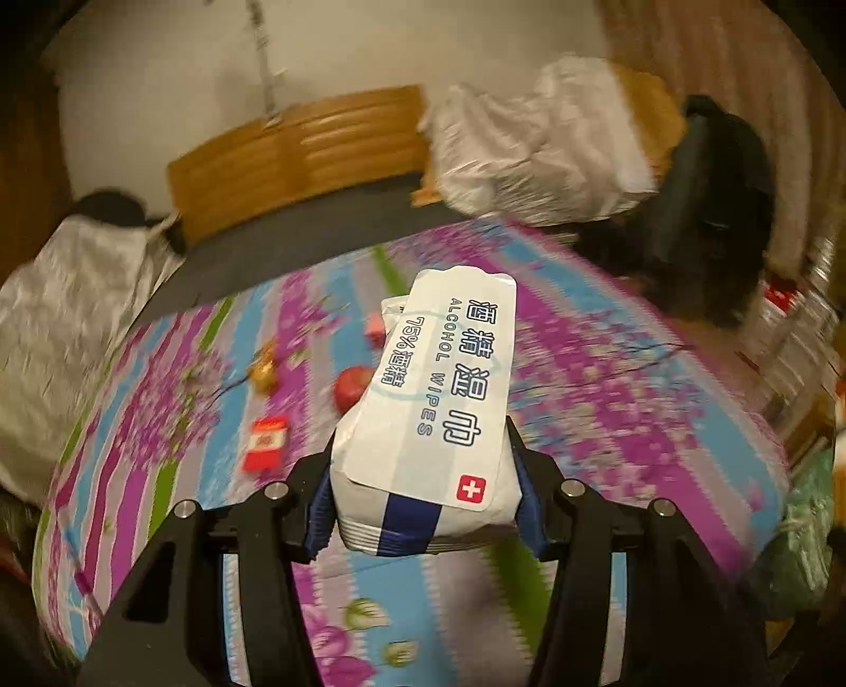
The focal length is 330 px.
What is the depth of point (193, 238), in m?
1.429
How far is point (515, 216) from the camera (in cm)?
112.8
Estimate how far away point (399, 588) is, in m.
0.250
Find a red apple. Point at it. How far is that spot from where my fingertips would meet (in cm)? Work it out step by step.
Where the fingertips would meet: pixel (425, 434), depth ≈ 13.1 cm
Red apple: pixel (350, 384), depth ≈ 40.6 cm
Forward = object depth − fingertip depth = 40.6 − 13.1 = 27.5 cm
Right of the fingertips ≈ -9.5 cm
Down from the fingertips ≈ 1.0 cm
Total distance = √(forward² + right² + down²) = √(27.5² + (-9.5)² + 1.0²) = 29.1 cm
